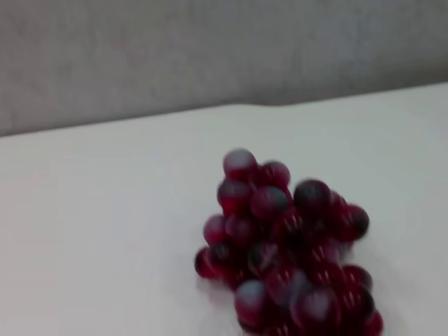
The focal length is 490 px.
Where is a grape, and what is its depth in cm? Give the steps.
Position in the image: (215, 234)
Edges: (215, 215), (215, 243)
Span in the image = 243 - 215 = 28 px
Real span ≈ 1.5 cm
Distance = focal length · real span / span in the image = 490 · 1.5 / 28 = 26.2 cm
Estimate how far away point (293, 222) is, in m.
0.22
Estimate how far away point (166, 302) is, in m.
0.26
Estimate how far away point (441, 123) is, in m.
0.40
